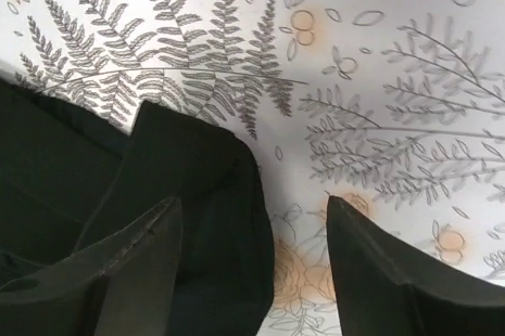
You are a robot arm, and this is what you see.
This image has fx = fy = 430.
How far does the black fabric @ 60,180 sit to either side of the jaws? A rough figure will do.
9 cm left
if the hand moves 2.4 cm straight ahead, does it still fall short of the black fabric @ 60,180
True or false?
true
